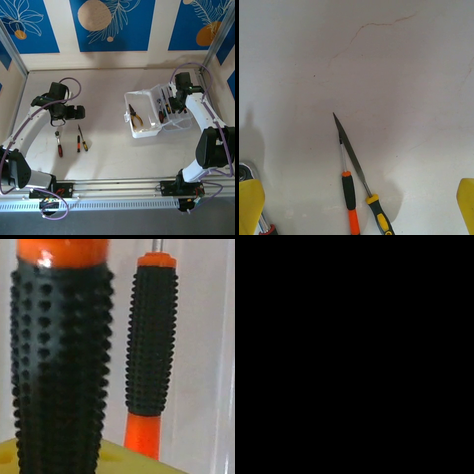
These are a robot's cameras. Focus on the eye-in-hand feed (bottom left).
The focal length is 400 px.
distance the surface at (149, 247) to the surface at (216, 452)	0.144 m
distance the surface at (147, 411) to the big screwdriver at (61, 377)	0.068 m
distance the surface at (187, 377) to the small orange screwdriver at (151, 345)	0.155 m
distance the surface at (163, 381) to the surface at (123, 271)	0.130 m
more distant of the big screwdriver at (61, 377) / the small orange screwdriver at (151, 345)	the small orange screwdriver
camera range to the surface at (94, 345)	0.052 m
